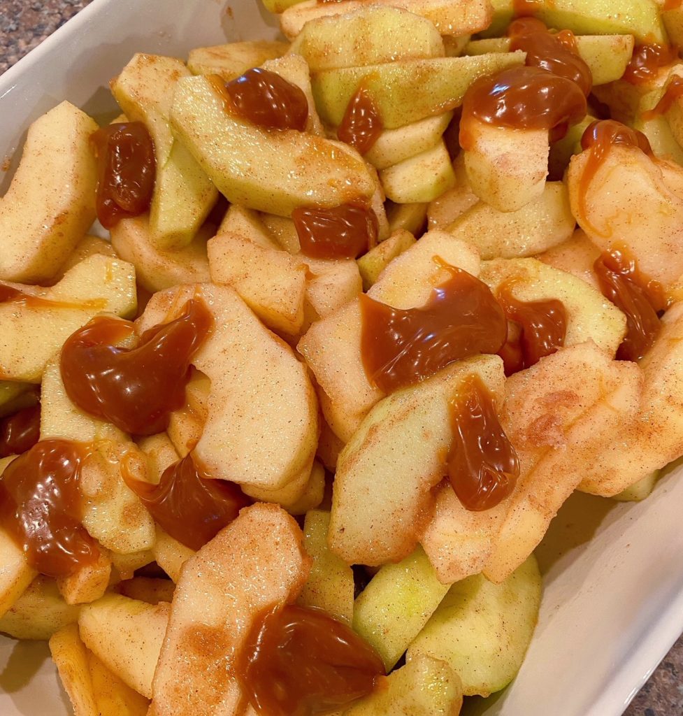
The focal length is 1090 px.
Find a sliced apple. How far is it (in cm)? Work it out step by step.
Pixel: (406, 86)
Opposite edges: (316, 98), (522, 62)
Span in the image = sqrt((522 - 316)^2 + (98 - 62)^2) = 209 px
Actual span: about 6.3 cm
Distance = focal length * actual span / span in the image = 1090 * 6.3 / 209 = 32.9 cm
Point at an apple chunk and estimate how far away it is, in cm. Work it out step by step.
Pixel: (398, 466)
Opposite edges: (344, 559), (459, 361)
Span in the image = sqrt((459 - 344)^2 + (559 - 361)^2) = 229 px
Actual span: about 5.9 cm
Distance = focal length * actual span / span in the image = 1090 * 5.9 / 229 = 28.1 cm
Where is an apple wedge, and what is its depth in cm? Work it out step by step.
Pixel: (556, 440)
Opposite edges: (494, 582), (597, 347)
Span in the image = sqrt((597 - 494)^2 + (582 - 347)^2) = 257 px
Actual span: about 6.7 cm
Distance = focal length * actual span / span in the image = 1090 * 6.7 / 257 = 28.4 cm
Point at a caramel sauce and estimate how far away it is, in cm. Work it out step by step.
Pixel: (135, 369)
Opposite edges: (68, 395), (210, 326)
Span in the image = sqrt((210 - 68)^2 + (395 - 326)^2) = 158 px
Actual span: about 4.4 cm
Distance = focal length * actual span / span in the image = 1090 * 4.4 / 158 = 30.4 cm
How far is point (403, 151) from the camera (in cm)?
33.1
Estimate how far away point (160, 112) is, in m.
0.335
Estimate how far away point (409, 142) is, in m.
0.329
